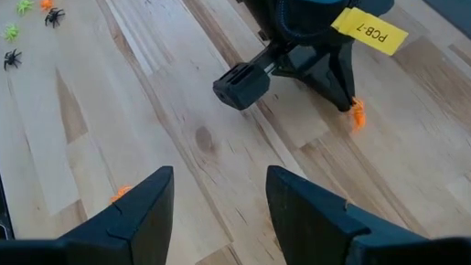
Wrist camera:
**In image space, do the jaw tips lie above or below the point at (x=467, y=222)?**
In the picture, the jaw tips are above the point at (x=467, y=222).

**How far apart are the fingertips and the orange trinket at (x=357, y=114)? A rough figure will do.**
Looks like 22 cm.

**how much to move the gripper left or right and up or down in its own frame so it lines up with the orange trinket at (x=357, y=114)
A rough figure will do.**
You'd move 14 cm right and 3 cm down.

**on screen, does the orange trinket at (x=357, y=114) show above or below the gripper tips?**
The orange trinket at (x=357, y=114) appears above the gripper tips in the photo.

